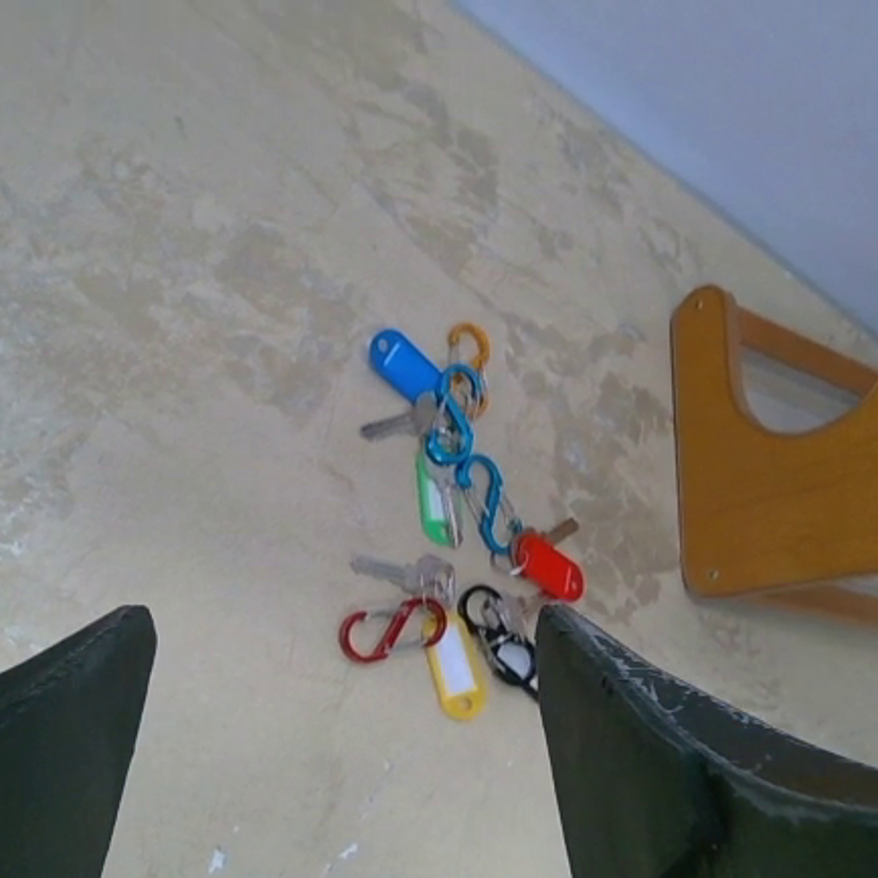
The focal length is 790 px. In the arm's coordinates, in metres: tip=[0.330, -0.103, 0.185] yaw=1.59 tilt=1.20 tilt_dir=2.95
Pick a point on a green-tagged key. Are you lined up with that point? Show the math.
Green-tagged key: pixel (437, 490)
Spot straight below the gripper: (136, 686)
Error right in the picture ~ 0.132 m
Error up in the picture ~ 0.094 m
Picture right, in the arm's axes = (cos(yaw), sin(yaw)) = (cos(1.59), sin(1.59)) = (-0.019, 1.000)
Picture up, in the arm's axes = (-sin(yaw), cos(yaw)) = (-1.000, -0.019)
Move = error right * picture right + error up * picture up = 0.132 * (-0.019, 1.000) + 0.094 * (-1.000, -0.019) = (-0.097, 0.130) m
New position = tip + move = (0.330, -0.103) + (-0.097, 0.130) = (0.233, 0.027) m
Distance to move = sqrt((-0.097)**2 + 0.130**2) = 0.162 m
Lined up (within 0.02 m)? 0.162 >= 0.02, so no
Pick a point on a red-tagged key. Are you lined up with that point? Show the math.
Red-tagged key: pixel (541, 561)
Spot straight below the gripper: (136, 686)
Error right in the picture ~ 0.187 m
Error up in the picture ~ 0.065 m
Picture right, in the arm's axes = (cos(yaw), sin(yaw)) = (cos(1.59), sin(1.59)) = (-0.019, 1.000)
Picture up, in the arm's axes = (-sin(yaw), cos(yaw)) = (-1.000, -0.019)
Move = error right * picture right + error up * picture up = 0.187 * (-0.019, 1.000) + 0.065 * (-1.000, -0.019) = (-0.069, 0.186) m
New position = tip + move = (0.330, -0.103) + (-0.069, 0.186) = (0.261, 0.083) m
Distance to move = sqrt((-0.069)**2 + 0.186**2) = 0.198 m
Lined up (within 0.02 m)? 0.198 >= 0.02, so no
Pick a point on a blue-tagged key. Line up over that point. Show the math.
Blue-tagged key: pixel (409, 373)
Spot straight below the gripper: (136, 686)
Error right in the picture ~ 0.111 m
Error up in the picture ~ 0.147 m
Picture right, in the arm's axes = (cos(yaw), sin(yaw)) = (cos(1.59), sin(1.59)) = (-0.019, 1.000)
Picture up, in the arm's axes = (-sin(yaw), cos(yaw)) = (-1.000, -0.019)
Move = error right * picture right + error up * picture up = 0.111 * (-0.019, 1.000) + 0.147 * (-1.000, -0.019) = (-0.149, 0.108) m
New position = tip + move = (0.330, -0.103) + (-0.149, 0.108) = (0.181, 0.005) m
Distance to move = sqrt((-0.149)**2 + 0.108**2) = 0.184 m
Lined up before the move (within 0.02 m)? 0.184 >= 0.02, so no
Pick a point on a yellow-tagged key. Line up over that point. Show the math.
Yellow-tagged key: pixel (454, 666)
Spot straight below the gripper: (136, 686)
Error right in the picture ~ 0.138 m
Error up in the picture ~ 0.012 m
Picture right, in the arm's axes = (cos(yaw), sin(yaw)) = (cos(1.59), sin(1.59)) = (-0.019, 1.000)
Picture up, in the arm's axes = (-sin(yaw), cos(yaw)) = (-1.000, -0.019)
Move = error right * picture right + error up * picture up = 0.138 * (-0.019, 1.000) + 0.012 * (-1.000, -0.019) = (-0.015, 0.138) m
New position = tip + move = (0.330, -0.103) + (-0.015, 0.138) = (0.315, 0.035) m
Distance to move = sqrt((-0.015)**2 + 0.138**2) = 0.139 m
Lined up before the move (within 0.02 m)? 0.139 >= 0.02, so no
